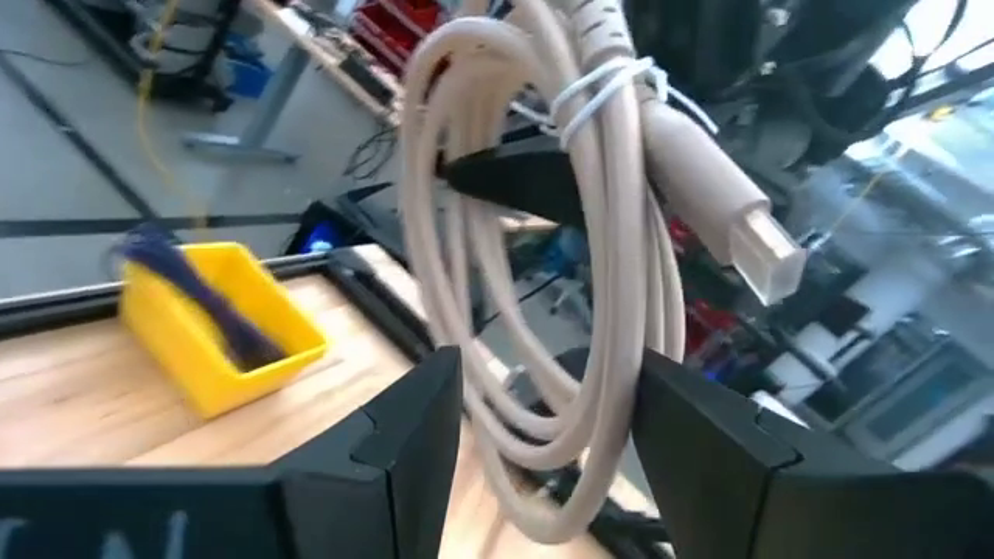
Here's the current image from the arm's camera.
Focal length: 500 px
Estimate the distance between the fingertips and the yellow bin at (166, 320).
[A] 89 cm
[B] 194 cm
[C] 41 cm
Answer: C
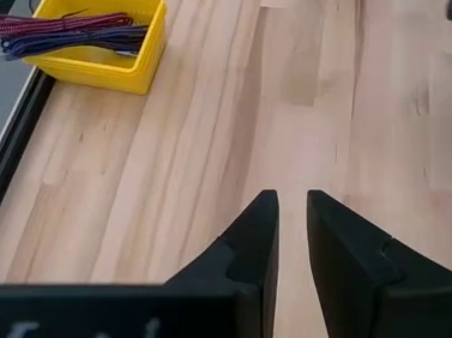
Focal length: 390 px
Estimate the distance between the fingertips and the yellow bin at (91, 66).
[A] 56 cm
[B] 79 cm
[C] 40 cm
[D] 112 cm
Answer: C
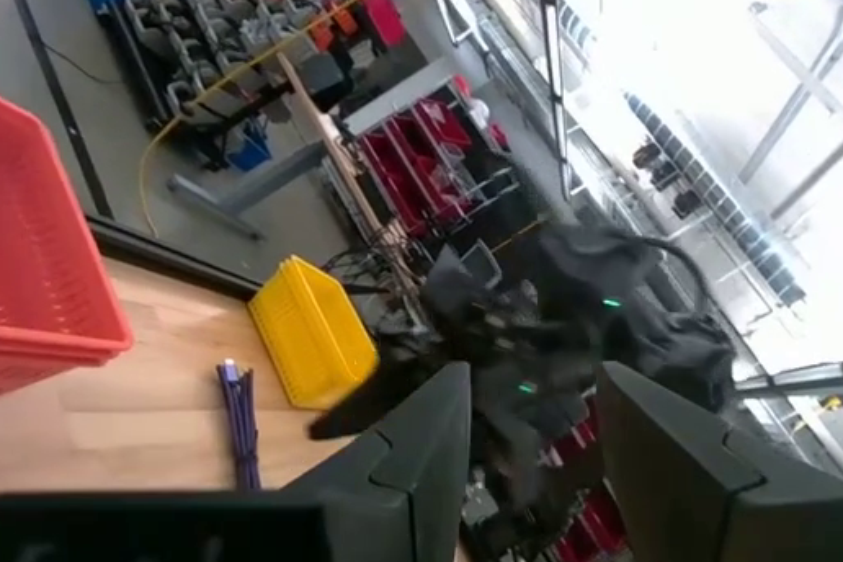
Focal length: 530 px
Estimate the distance between the fingertips and the basket at (22, 335).
[A] 21 cm
[B] 15 cm
[C] 30 cm
Answer: A
